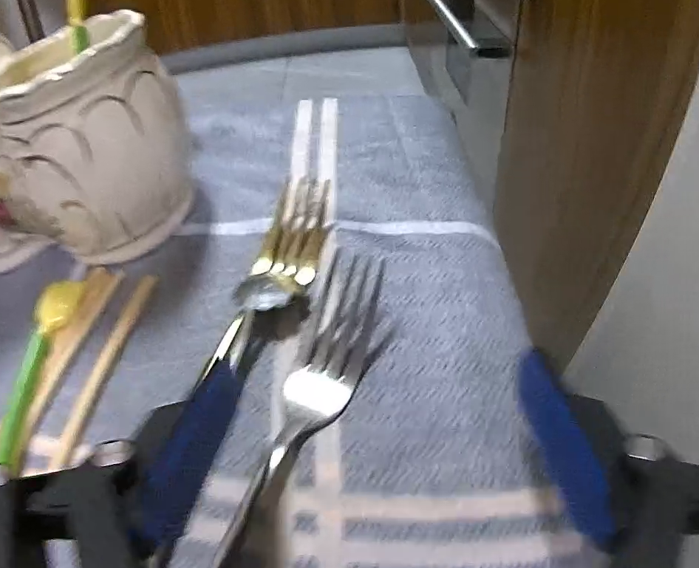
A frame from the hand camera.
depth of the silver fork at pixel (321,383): 15.2 cm
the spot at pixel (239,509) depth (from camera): 12.5 cm
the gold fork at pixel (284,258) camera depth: 18.6 cm
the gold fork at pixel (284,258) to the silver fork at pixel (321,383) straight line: 5.9 cm
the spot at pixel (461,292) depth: 17.0 cm
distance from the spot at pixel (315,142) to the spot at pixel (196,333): 12.4 cm
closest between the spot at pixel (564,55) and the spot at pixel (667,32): the spot at pixel (667,32)
